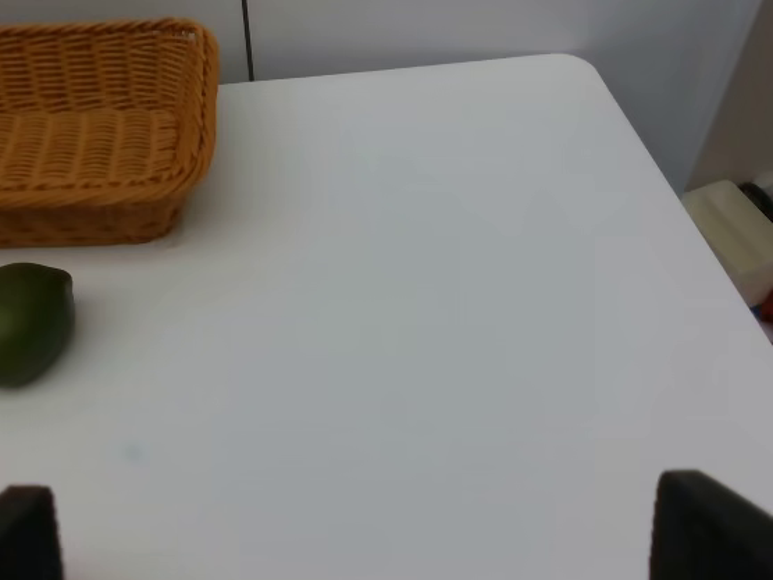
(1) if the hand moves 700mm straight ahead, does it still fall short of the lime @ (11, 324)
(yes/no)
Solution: no
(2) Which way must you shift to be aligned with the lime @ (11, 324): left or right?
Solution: left
